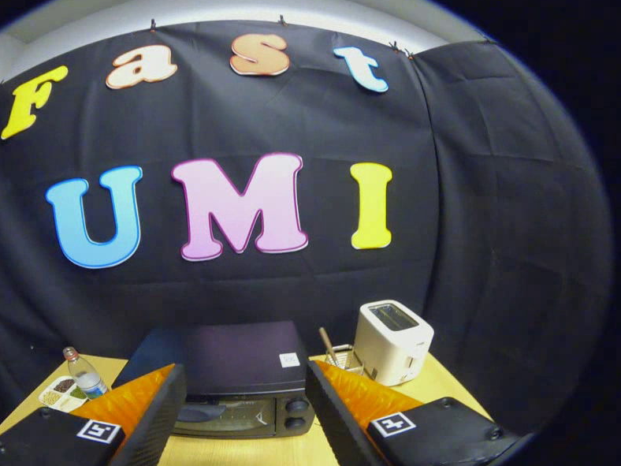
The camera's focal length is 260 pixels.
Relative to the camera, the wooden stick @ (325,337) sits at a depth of 61 centimeters.
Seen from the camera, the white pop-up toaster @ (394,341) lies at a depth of 47 centimeters.
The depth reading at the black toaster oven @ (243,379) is 31 centimeters.
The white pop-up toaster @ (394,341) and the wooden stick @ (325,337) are 20 centimeters apart.
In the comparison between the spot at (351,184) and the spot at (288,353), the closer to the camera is the spot at (288,353).
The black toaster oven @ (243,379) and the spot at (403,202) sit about 79 centimeters from each other.
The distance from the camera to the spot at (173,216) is 62 centimeters.
